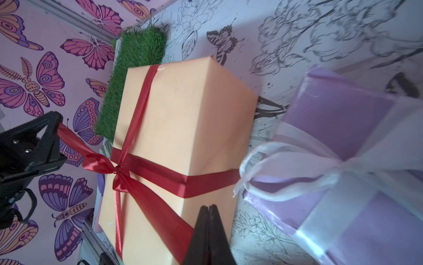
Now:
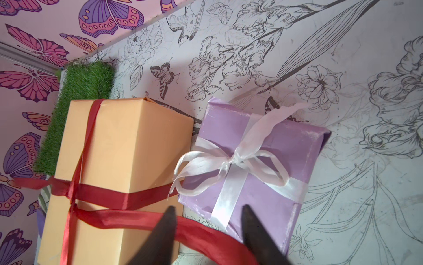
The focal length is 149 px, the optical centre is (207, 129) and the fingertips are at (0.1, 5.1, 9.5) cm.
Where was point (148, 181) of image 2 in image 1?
[209, 164]
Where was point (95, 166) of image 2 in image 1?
[150, 138]
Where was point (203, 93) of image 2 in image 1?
[276, 66]
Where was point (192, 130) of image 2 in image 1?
[255, 112]
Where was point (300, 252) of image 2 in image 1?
out of view
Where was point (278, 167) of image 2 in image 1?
out of view
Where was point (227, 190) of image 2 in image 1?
[330, 206]
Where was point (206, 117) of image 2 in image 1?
[302, 96]
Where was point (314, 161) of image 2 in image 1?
out of view
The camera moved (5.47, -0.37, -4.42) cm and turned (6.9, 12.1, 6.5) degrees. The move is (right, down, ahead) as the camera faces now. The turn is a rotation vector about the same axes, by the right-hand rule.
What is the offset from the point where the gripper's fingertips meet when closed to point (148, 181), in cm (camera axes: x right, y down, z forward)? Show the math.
Same point in image 1: (209, 164)
Lens distortion: small
Without the rotation = (209, 164) rotated by (-6.9, -12.1, -6.5) degrees = (182, 186)
Disparity in x = 182 - 148 = 34 px
Pixels from centre = 182 - 207 = -25 px
Depth = (focal length · move right - pixels from centre · move ahead) / disparity = (149 · 5.47 - (-25) · (-4.42)) / 34 = (815.03 - 110.5) / 34 = 704.53 / 34 = 20.7 cm
Right of the camera ≈ -8.2 cm
Down from the camera ≈ 6.7 cm
Offset = (right, down, depth) - fingertips = (-8.2, 6.7, 20.7) - (0.1, 5.1, 9.5) = (-8.3, 1.6, 11.2) cm
If I closed now, would that point be between the fingertips? no
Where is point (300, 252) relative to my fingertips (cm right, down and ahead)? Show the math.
Same point in image 1: out of view, so can't triangulate
Estimated depth ≈ 20.0 cm
Right of the camera ≈ 12.5 cm
Down from the camera ≈ 15.4 cm
Offset = (right, down, depth) - fingertips = (12.5, 15.4, 20.0) - (0.1, 5.1, 9.5) = (12.4, 10.3, 10.5) cm
If I closed now, would that point be between the fingertips? no
